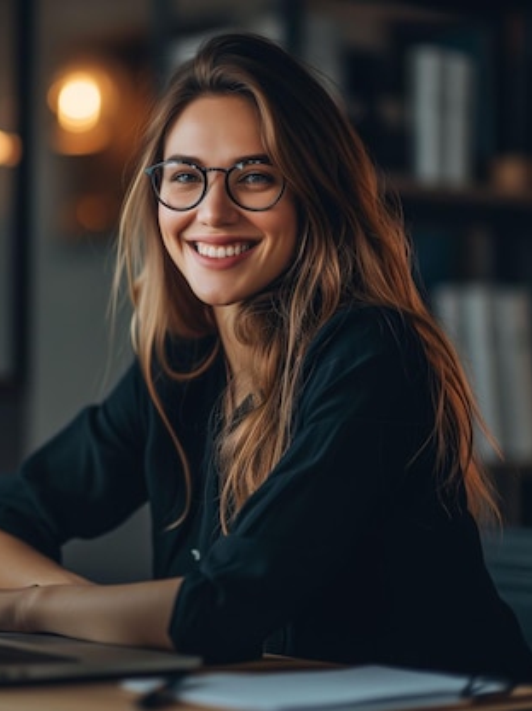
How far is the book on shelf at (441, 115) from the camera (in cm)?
318.4
